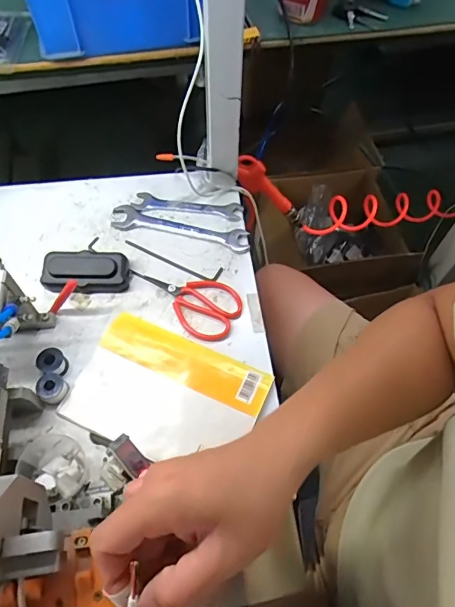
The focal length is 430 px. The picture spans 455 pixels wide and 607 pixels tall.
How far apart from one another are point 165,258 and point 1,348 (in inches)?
9.00

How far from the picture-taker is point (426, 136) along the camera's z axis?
5.117 feet

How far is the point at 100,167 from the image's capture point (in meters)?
1.641

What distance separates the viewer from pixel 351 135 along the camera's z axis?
138.3 cm

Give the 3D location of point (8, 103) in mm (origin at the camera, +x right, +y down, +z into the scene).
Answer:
(-743, -676, 1473)

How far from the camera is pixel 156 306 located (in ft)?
1.806

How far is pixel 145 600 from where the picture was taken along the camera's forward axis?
0.228 m

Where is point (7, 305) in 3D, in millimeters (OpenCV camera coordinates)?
(-219, 1, 433)

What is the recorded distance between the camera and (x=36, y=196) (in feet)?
2.104

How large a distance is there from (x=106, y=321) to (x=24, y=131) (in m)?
1.333

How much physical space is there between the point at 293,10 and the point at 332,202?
343 mm

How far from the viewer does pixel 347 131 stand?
1.351 metres

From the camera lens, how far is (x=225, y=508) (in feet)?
0.762

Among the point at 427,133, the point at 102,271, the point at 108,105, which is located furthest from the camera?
the point at 427,133

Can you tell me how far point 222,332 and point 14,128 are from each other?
1.429 metres

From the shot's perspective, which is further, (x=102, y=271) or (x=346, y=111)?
(x=346, y=111)

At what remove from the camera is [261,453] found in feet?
0.870

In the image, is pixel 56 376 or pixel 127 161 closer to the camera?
pixel 56 376

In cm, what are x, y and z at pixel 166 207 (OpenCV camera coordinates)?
(-8.8, -13.8, 62.9)

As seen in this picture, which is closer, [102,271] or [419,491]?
[419,491]

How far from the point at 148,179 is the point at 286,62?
0.286 metres

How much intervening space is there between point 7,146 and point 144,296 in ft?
4.560

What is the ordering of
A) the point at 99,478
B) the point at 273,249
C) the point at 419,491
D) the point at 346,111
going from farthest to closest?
the point at 346,111, the point at 273,249, the point at 99,478, the point at 419,491
